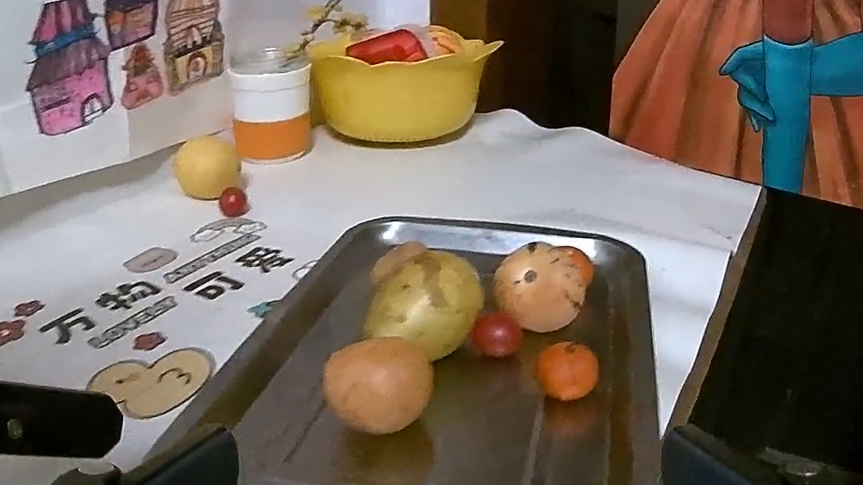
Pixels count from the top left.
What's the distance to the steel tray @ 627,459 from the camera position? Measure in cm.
25.9 centimetres.

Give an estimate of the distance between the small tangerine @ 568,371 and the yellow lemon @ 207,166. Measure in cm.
36.7 centimetres.

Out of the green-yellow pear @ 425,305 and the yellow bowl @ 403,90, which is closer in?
The green-yellow pear.

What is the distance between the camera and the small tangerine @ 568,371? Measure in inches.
11.9 inches.

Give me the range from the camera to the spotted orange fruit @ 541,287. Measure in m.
0.347 metres.

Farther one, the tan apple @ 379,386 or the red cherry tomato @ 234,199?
The red cherry tomato.

